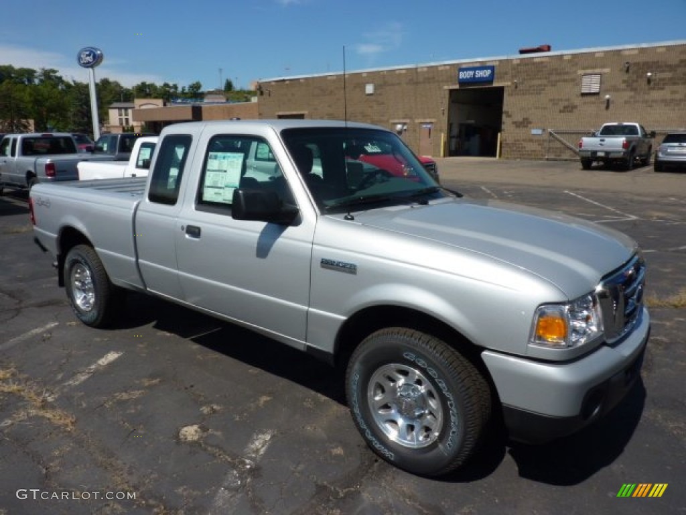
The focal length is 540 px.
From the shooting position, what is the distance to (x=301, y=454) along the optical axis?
317 cm

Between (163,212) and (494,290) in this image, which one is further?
(163,212)

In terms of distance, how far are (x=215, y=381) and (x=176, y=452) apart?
95cm

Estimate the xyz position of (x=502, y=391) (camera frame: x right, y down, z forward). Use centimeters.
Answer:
(76, 64, 258)

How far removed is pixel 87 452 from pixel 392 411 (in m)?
1.82

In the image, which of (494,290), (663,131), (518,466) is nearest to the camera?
(494,290)

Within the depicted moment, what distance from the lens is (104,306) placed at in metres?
4.96

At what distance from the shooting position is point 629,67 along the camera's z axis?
2827cm

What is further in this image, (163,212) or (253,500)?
(163,212)

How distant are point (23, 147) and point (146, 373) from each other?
1268 cm

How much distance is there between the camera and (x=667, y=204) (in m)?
13.7

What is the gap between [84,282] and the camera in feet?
17.1

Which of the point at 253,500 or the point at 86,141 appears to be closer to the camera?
the point at 253,500

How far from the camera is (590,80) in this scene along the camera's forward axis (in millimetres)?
29453

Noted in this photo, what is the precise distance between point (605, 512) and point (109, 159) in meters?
13.8

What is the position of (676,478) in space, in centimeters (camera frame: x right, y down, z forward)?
(181, 119, 293)

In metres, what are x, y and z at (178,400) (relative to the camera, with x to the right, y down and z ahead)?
(-1.16, 1.01, 3.83)

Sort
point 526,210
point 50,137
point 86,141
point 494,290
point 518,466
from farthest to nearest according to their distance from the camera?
point 86,141
point 50,137
point 526,210
point 518,466
point 494,290

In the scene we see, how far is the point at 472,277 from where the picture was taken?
2584 millimetres

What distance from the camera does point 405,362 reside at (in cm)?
288

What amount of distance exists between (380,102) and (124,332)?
35.0 m

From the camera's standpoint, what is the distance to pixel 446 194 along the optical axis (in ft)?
13.7

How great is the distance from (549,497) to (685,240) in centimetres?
795
